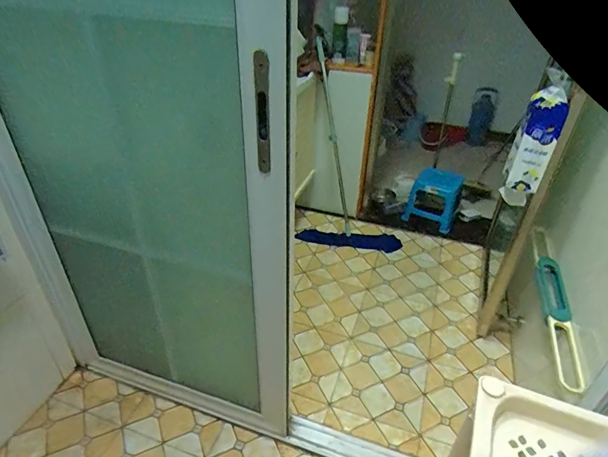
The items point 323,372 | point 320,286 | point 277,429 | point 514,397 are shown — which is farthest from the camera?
point 320,286

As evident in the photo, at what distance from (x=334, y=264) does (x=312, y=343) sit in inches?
22.55

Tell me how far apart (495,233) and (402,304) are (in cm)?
62.6

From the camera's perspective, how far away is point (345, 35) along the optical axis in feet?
6.604

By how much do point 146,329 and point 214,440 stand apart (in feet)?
1.483

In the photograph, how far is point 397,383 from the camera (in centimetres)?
155.4

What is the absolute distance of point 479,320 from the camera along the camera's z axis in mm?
1751

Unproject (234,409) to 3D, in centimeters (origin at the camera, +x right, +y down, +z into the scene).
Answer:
(-24.1, 62.9, 141.7)

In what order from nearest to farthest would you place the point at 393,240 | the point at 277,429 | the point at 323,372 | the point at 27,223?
the point at 27,223 → the point at 277,429 → the point at 323,372 → the point at 393,240

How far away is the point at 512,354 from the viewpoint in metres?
1.637

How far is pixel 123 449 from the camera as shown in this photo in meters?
1.352

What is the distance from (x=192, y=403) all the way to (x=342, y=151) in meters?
1.492

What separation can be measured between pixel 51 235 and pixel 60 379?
682mm

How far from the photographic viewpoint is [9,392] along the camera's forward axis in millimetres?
1563

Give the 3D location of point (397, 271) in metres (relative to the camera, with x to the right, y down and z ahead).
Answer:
(0.481, 0.220, 2.106)

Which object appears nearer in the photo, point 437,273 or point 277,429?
point 277,429

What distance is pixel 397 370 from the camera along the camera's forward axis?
63.34 inches

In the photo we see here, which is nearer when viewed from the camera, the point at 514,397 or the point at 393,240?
the point at 514,397

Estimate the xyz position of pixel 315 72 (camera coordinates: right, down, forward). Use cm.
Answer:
(5.5, -74.6, 195.1)

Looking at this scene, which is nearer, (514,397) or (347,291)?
(514,397)

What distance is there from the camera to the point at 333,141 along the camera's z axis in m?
2.285

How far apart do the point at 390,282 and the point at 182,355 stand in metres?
1.061

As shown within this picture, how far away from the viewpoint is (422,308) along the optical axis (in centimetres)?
186.1
